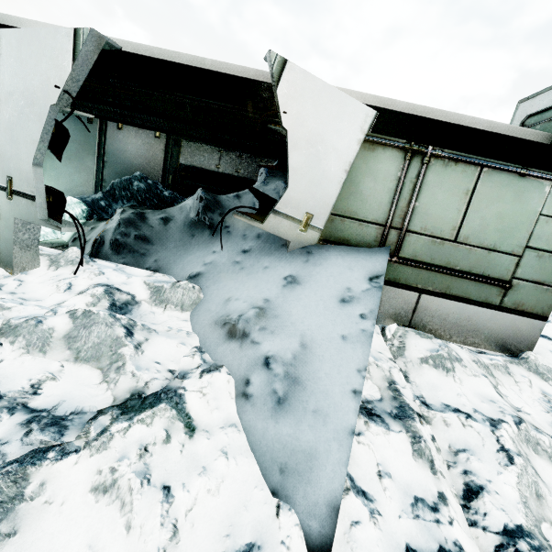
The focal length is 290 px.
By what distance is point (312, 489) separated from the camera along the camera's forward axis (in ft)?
6.01

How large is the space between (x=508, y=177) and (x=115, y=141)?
27.7ft

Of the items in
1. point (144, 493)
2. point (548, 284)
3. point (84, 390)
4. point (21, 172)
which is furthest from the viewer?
point (548, 284)

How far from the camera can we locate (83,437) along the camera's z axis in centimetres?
184

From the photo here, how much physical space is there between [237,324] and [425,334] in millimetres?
2559

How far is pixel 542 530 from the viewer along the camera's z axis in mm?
2082

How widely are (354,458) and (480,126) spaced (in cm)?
539

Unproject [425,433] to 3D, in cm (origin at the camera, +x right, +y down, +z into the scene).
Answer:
(130, 137, 258)

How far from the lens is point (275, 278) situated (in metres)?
3.67

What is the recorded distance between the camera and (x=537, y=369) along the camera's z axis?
12.8 feet

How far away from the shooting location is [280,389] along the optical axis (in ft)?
7.79

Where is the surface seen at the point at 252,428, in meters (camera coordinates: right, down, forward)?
(-0.18, 1.14, 2.19)

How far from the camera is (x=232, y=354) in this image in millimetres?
2822

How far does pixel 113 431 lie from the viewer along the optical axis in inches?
72.2

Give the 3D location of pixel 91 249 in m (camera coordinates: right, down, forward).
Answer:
(-3.17, -0.45, 4.98)

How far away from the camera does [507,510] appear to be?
203 cm

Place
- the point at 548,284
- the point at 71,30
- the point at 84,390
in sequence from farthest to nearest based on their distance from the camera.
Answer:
the point at 548,284 > the point at 71,30 > the point at 84,390

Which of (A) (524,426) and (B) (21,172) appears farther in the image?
(B) (21,172)

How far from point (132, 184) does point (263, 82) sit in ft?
13.1

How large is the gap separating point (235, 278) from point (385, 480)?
8.75ft

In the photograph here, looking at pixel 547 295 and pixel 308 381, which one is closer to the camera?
pixel 308 381

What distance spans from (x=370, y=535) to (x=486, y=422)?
5.62 feet

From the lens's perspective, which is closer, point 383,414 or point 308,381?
point 308,381
